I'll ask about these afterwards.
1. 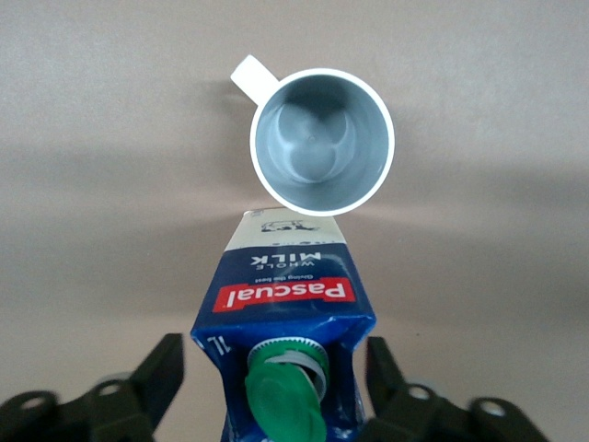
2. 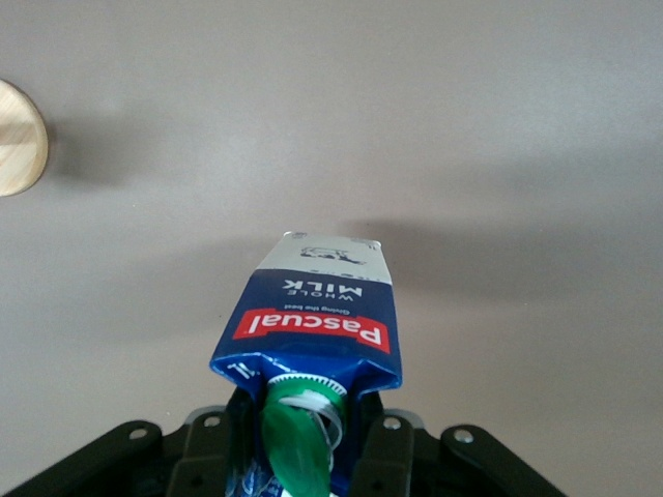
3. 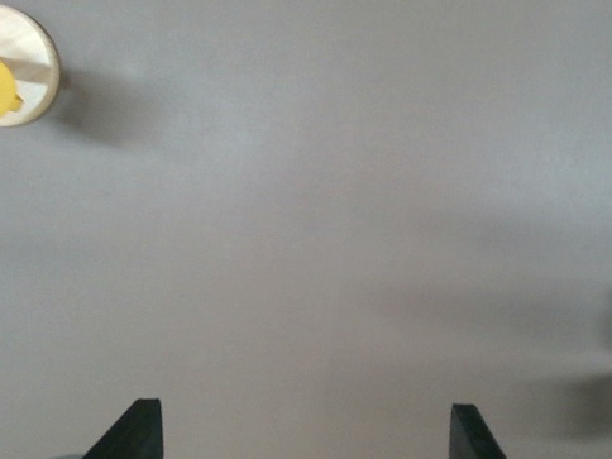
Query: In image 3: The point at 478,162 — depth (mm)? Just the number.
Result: 562
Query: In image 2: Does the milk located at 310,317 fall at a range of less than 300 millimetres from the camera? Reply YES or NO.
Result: YES
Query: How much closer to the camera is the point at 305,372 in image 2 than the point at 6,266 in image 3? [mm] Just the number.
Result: 480
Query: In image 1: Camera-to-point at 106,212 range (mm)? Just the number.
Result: 306
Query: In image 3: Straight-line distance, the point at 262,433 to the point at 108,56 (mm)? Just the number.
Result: 487
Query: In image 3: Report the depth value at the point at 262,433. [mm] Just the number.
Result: 618
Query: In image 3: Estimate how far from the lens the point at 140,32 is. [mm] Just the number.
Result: 568
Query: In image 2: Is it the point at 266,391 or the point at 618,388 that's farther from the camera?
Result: point at 618,388
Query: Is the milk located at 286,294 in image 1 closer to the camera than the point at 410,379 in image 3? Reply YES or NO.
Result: YES
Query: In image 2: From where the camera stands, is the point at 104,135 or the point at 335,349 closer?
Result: point at 335,349
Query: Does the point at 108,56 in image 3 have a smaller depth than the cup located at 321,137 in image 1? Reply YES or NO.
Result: NO
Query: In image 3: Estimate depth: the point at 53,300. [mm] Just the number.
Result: 613
